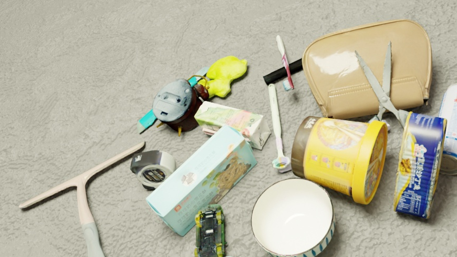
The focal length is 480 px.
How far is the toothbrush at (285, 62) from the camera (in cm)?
88.4
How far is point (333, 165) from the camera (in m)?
0.639
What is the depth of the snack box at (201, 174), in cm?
75.7
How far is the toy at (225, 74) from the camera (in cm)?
91.5
